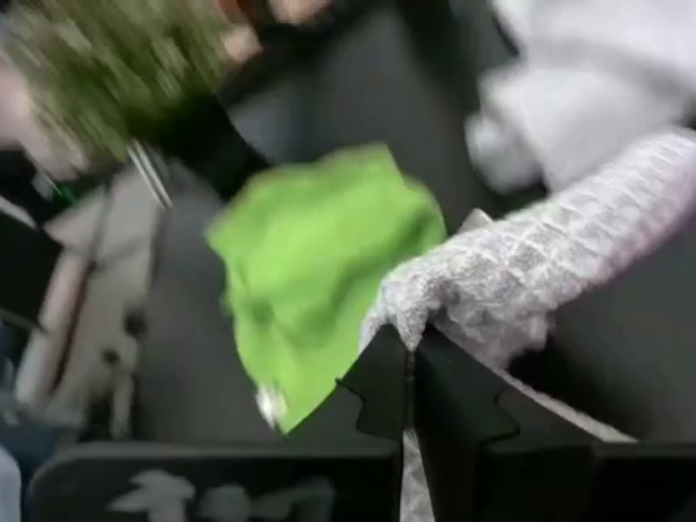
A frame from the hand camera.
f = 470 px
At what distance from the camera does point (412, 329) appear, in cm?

9.7 cm

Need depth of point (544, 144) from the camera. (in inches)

11.2 in

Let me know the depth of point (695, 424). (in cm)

20.2 cm

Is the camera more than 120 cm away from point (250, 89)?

no

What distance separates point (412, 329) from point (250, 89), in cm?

56.3 cm

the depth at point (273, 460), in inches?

1.3 in

